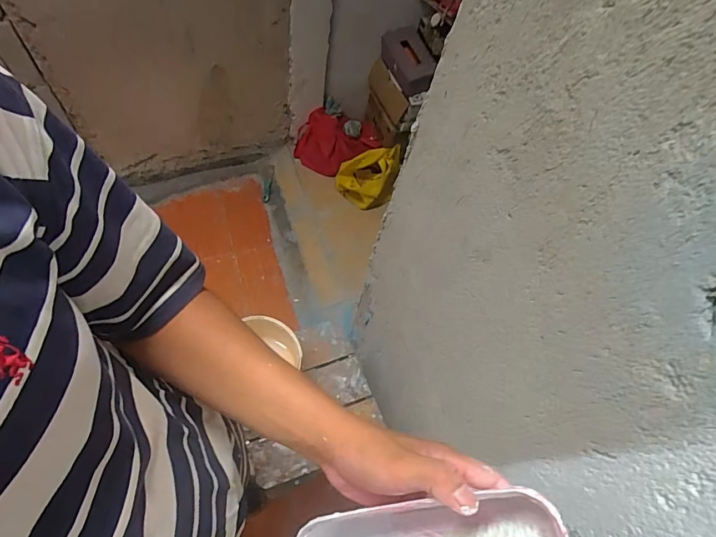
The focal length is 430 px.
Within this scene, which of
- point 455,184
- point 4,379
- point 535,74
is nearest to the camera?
point 4,379

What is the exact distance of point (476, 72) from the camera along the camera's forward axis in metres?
0.579

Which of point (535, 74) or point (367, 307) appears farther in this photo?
point (367, 307)

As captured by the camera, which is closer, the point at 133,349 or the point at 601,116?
the point at 133,349

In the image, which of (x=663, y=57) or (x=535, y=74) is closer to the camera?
(x=663, y=57)

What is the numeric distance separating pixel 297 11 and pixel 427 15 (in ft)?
1.429

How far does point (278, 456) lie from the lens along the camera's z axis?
34.07 inches

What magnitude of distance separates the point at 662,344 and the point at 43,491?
0.488m

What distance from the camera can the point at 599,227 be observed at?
0.452 meters

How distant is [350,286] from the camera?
5.121 ft

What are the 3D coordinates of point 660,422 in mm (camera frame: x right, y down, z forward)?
(291, 151, 436)

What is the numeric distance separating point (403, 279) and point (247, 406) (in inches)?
25.94

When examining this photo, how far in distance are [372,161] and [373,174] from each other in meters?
0.052

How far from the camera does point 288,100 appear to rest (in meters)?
1.641

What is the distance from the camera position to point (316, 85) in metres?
1.679

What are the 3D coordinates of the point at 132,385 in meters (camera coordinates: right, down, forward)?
(-0.188, 0.098, 0.342)

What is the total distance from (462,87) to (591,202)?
0.851ft

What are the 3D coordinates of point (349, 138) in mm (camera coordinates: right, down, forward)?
(-38, -522, 1776)

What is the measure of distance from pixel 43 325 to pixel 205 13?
1577 millimetres

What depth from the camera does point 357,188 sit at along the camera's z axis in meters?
1.645

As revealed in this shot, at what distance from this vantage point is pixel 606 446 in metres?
0.506

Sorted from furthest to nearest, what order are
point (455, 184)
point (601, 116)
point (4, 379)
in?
point (455, 184) > point (601, 116) > point (4, 379)

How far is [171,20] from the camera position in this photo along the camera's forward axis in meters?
1.495
